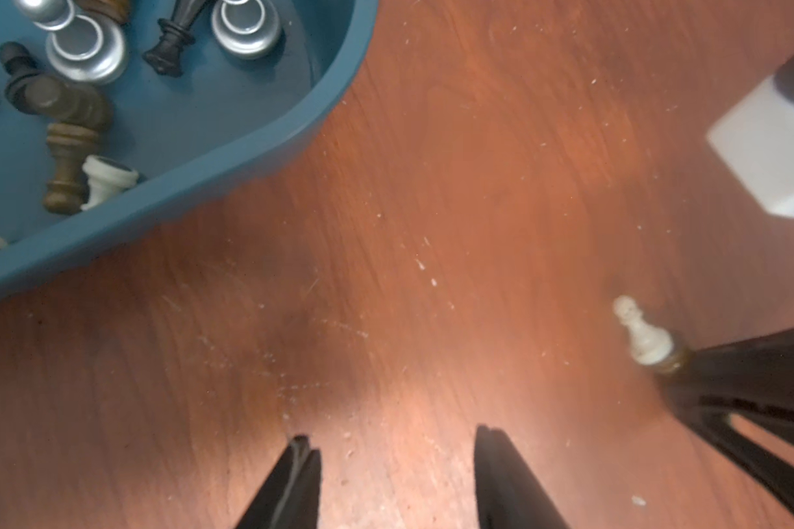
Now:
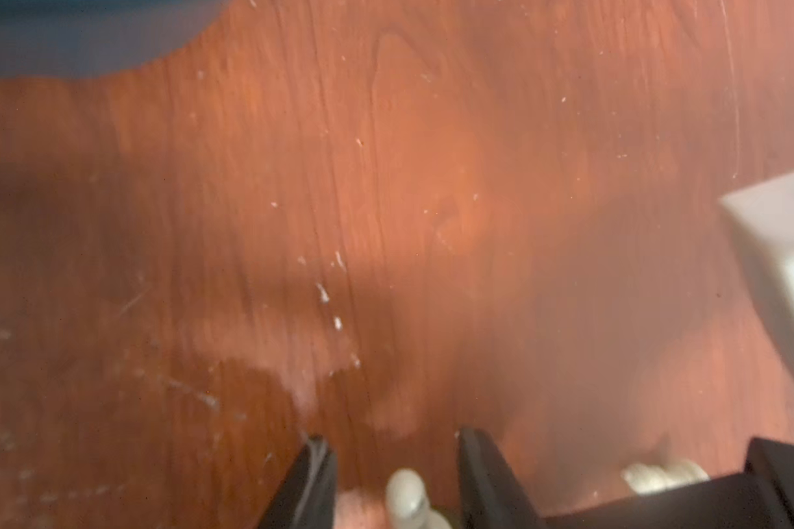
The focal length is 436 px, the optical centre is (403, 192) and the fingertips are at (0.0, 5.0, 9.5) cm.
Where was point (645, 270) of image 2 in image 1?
[723, 203]
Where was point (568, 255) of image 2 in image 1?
[625, 205]
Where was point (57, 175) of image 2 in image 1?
[270, 224]
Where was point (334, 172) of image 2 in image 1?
[413, 188]
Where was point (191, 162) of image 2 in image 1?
[329, 202]
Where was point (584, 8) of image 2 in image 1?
[599, 0]
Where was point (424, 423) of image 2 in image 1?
[511, 340]
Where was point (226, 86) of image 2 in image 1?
[339, 154]
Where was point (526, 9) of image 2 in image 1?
[541, 26]
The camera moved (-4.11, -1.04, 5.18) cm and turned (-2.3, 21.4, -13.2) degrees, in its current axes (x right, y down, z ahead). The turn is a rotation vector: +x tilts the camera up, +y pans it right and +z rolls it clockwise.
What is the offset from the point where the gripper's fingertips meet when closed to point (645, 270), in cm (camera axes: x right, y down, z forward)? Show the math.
In image 1: (723, 203)
Lens distortion: small
Corrected for the turn = (723, 203) rotated by (2.3, -21.4, 13.2) degrees = (513, 229)
Parallax in x = 513 − 645 = -132 px
Pixels from centre = 513 − 403 = 110 px
Depth = (focal length × move right − pixels from centre × move ahead) / parallax = (436 × (-4.11) − 110 × 5.18) / (-132) = (-1791.96 − 569.8) / (-132) = -2361.76 / (-132) = 17.9 cm
Right of the camera ≈ 9.9 cm
Down from the camera ≈ 3.0 cm
From the fingertips = (right, down, depth) − fingertips = (9.9, 3.0, 17.9) − (0.0, 5.0, 9.5) = (9.9, -2.0, 8.4) cm
Would the fingertips close on that exact spot? no
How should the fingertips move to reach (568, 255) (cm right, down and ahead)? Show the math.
In image 1: (625, 205)
Lens distortion: small
Corrected for the turn = (625, 205) rotated by (2.3, -21.4, 13.2) degrees = (441, 214)
Parallax in x = 441 − 568 = -127 px
Pixels from centre = 441 − 403 = 38 px
Depth = (focal length × move right − pixels from centre × move ahead) / parallax = (436 × (-4.11) − 38 × 5.18) / (-127) = (-1791.96 − 196.84) / (-127) = -1988.8 / (-127) = 15.7 cm
Right of the camera ≈ 5.9 cm
Down from the camera ≈ 2.1 cm
From the fingertips = (right, down, depth) − fingertips = (5.9, 2.1, 15.7) − (0.0, 5.0, 9.5) = (5.9, -2.9, 6.2) cm
Would the fingertips close on that exact spot? no
